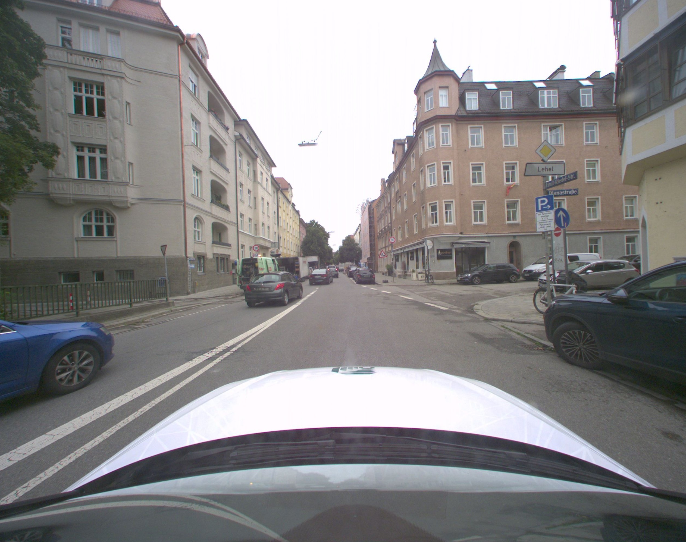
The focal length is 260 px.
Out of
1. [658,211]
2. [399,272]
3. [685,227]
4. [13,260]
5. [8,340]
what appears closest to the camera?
[8,340]

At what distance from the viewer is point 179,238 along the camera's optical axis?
18935 millimetres

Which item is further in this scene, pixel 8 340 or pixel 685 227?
pixel 685 227

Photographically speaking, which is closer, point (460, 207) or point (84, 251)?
point (84, 251)

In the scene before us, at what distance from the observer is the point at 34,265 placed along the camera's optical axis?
16.5 metres

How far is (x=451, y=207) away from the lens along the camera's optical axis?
22.8 m

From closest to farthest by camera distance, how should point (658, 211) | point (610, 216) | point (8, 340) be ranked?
point (8, 340) < point (658, 211) < point (610, 216)

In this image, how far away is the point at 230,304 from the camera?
42.1 feet

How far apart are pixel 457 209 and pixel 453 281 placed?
20.5 feet

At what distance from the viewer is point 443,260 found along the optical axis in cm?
2287

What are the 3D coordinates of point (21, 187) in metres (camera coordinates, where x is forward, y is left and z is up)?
(8.27, 9.77, 2.53)

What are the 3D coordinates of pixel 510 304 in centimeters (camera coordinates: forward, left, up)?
(930, -602, -119)

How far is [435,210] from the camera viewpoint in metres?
26.8

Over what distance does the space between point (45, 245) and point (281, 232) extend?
3583cm

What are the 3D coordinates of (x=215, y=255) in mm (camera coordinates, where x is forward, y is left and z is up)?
(23694, 11273, 1377)

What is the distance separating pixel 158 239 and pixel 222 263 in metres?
7.25

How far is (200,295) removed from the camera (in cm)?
1927

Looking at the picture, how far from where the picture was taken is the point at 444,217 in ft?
73.2

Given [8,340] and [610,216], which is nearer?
[8,340]

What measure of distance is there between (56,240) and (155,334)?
1665 cm

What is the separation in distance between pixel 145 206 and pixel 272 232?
23.5m

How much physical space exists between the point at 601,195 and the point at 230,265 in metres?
35.0

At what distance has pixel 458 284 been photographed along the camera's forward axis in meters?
19.4
